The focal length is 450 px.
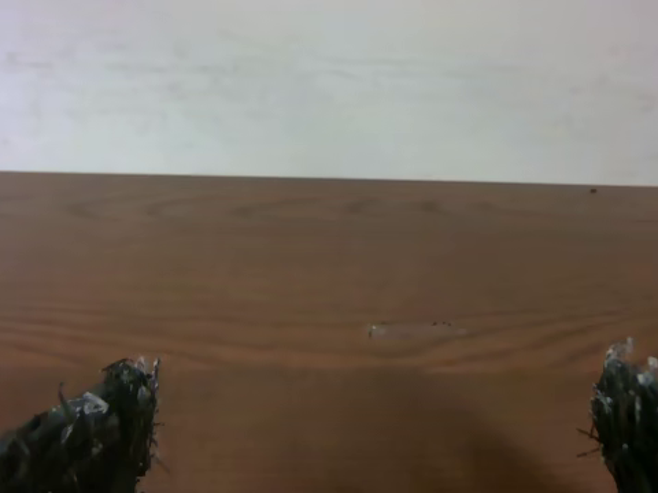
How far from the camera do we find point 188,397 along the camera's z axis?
1.006ft

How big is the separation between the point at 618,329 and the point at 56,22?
0.68 meters

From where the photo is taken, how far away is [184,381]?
0.32 metres

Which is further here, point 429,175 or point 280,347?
point 429,175

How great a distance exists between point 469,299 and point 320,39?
35.3cm

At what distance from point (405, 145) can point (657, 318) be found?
1.155 feet

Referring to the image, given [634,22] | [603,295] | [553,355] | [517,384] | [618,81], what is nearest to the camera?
[517,384]

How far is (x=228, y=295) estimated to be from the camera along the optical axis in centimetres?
40.2

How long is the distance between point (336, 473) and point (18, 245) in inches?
16.13

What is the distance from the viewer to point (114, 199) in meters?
0.57

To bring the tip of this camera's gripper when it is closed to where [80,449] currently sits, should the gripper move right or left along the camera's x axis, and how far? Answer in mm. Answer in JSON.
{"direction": "left", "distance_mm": 48}

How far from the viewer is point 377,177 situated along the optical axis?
61.6 centimetres

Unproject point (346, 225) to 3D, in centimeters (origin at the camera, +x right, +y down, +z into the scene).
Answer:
(2.0, -2.4, 50.7)

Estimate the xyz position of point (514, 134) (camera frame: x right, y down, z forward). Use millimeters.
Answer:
(247, -149, 572)

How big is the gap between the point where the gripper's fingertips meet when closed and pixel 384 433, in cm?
20.3

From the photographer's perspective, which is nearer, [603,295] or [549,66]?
[603,295]

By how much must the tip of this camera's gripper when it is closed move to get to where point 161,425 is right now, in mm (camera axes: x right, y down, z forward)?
(-112, 78, 194)

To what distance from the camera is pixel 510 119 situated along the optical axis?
0.56m

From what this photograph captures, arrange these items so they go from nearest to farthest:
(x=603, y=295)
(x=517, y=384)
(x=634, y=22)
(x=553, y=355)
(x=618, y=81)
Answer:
(x=517, y=384) < (x=553, y=355) < (x=603, y=295) < (x=634, y=22) < (x=618, y=81)

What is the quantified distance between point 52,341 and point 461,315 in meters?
0.32

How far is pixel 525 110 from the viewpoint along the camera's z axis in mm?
554

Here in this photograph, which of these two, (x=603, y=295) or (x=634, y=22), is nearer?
(x=603, y=295)

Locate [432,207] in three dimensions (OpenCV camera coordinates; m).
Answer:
(0.129, -0.049, 0.547)

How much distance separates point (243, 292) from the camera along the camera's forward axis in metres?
0.40

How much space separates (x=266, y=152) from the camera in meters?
0.61

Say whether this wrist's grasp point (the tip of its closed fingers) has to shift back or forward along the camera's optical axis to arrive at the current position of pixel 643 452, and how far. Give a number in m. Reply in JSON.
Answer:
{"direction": "back", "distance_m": 0.017}

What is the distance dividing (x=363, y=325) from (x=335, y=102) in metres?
0.32
